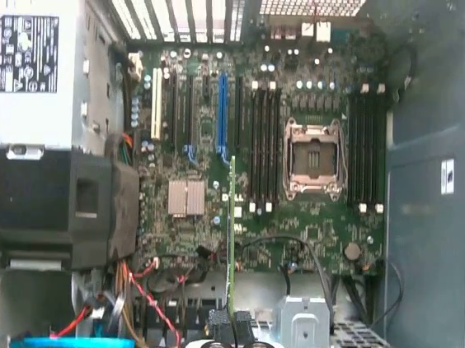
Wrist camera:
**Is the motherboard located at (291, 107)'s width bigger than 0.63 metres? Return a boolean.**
false

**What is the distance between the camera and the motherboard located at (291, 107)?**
0.41 metres

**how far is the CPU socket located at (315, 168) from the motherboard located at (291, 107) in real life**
0.08 metres

